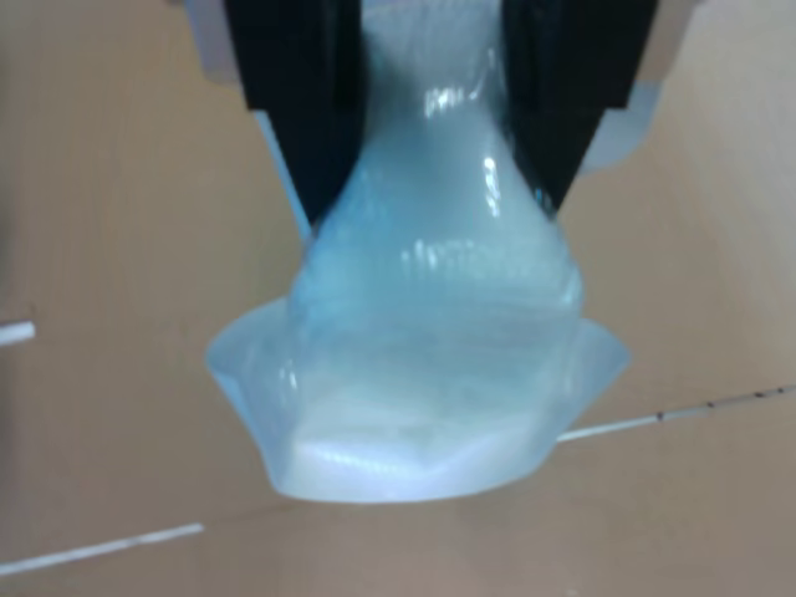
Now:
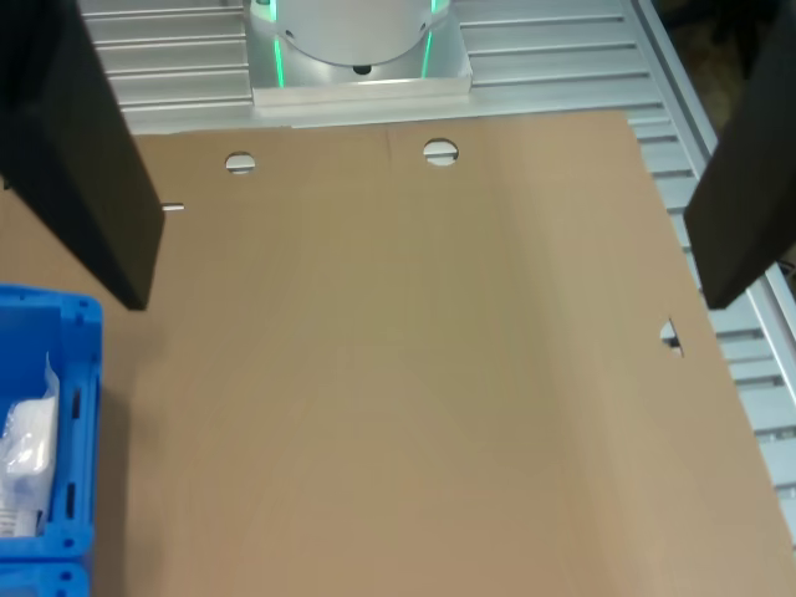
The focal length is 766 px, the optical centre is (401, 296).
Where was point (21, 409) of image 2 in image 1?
out of view
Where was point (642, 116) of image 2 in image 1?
out of view
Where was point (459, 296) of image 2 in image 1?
out of view
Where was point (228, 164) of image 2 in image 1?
out of view
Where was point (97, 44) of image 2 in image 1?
out of view
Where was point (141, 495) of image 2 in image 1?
out of view
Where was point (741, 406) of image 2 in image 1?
out of view
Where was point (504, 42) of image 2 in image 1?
out of view
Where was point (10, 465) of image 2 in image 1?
out of view
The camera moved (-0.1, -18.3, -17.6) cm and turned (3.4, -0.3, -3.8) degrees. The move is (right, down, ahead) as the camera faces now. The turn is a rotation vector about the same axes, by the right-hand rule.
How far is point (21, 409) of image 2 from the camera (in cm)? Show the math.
In image 1: out of view, so can't triangulate
Estimated depth ≈ 45.5 cm
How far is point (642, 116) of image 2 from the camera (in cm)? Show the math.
In image 1: out of view, so can't triangulate
Estimated depth ≈ 72.0 cm
